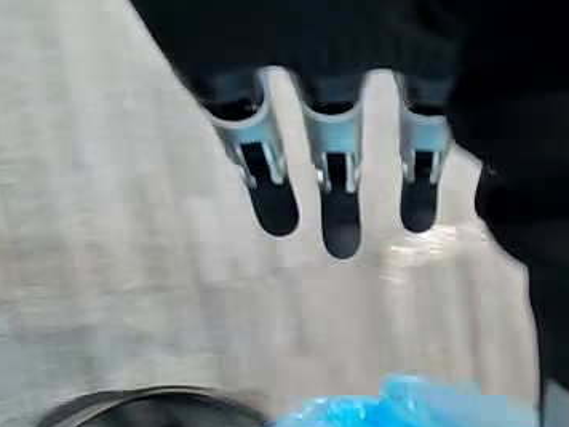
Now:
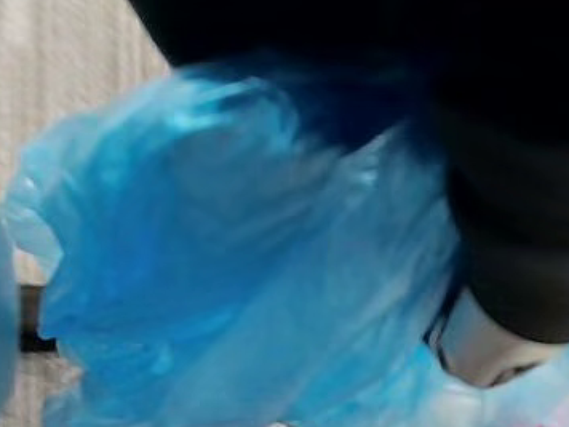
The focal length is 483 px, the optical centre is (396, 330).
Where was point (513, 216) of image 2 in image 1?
on the gripper
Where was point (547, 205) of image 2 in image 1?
on the gripper
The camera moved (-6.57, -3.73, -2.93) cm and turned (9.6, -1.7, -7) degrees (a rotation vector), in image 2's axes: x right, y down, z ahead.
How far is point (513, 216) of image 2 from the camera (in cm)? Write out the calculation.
Match in image 1: it moves with the camera, so can't triangulate
Estimated depth ≈ 5.5 cm
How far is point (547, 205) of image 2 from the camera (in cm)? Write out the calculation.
Match in image 1: it moves with the camera, so can't triangulate
Estimated depth ≈ 5.2 cm
